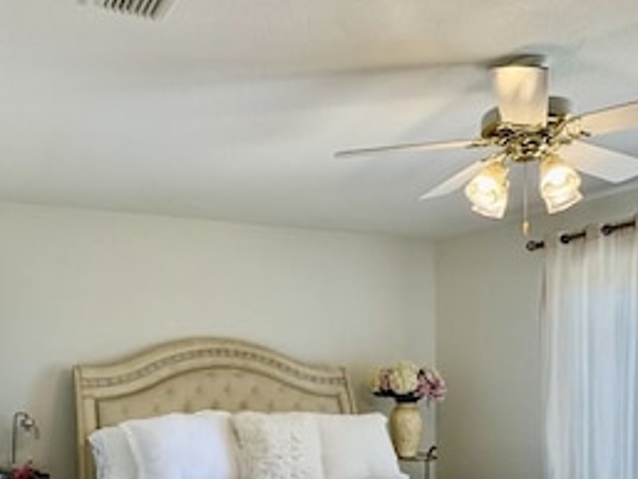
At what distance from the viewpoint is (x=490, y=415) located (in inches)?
182

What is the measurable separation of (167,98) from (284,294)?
2.29 meters

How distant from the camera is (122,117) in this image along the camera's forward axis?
2589mm

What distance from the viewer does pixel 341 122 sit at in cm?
282

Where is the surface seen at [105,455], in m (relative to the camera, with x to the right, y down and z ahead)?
(-1.18, 1.19, 3.15)

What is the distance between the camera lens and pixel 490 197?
2529 millimetres

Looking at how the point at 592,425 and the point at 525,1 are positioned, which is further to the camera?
the point at 592,425

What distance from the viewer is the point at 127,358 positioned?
3787mm

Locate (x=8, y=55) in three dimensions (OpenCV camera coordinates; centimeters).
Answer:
(-102, -59, 205)

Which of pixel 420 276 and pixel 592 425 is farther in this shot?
pixel 420 276

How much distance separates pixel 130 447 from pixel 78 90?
73.2 inches

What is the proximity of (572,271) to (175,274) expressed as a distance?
2.43 meters

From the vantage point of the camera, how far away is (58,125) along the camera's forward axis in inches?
102

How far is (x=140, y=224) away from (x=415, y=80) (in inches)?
86.9

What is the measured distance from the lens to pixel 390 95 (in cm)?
259

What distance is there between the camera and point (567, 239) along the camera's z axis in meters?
4.21

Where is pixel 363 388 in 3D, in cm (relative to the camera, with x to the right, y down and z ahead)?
(31, 115, 474)

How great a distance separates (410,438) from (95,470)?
225 cm

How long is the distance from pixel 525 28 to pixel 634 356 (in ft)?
7.37

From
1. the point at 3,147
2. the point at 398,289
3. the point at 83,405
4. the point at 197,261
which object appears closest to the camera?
the point at 3,147

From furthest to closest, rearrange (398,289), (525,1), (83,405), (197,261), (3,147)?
(398,289)
(197,261)
(83,405)
(3,147)
(525,1)

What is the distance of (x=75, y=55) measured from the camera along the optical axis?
208cm
